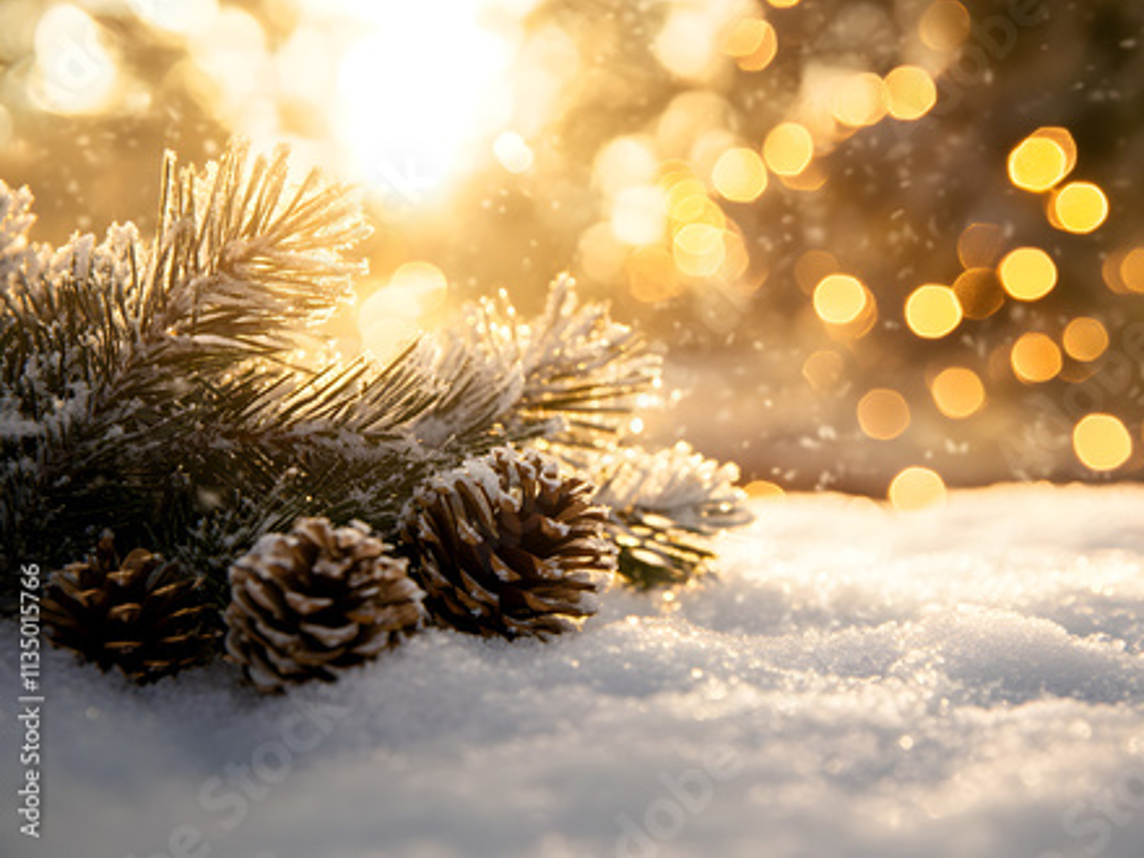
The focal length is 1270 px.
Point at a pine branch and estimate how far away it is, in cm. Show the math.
Location: (666, 510)
Edge pixels: (651, 453), (685, 581)
Span in pixels = sqrt((685 - 651)^2 + (581 - 453)^2) = 132 px
Actual span: about 4.2 cm
Depth = focal length * actual span / span in pixels = 1270 * 4.2 / 132 = 40.4 cm
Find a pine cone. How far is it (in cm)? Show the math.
Location: (508, 547)
Edge pixels: (401, 523), (612, 568)
Span in pixels = sqrt((612 - 401)^2 + (568 - 523)^2) = 216 px
Actual span: about 5.5 cm
Depth = focal length * actual span / span in pixels = 1270 * 5.5 / 216 = 32.3 cm
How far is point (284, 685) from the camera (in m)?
0.290
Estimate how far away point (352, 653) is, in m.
0.293
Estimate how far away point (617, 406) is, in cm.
39.7
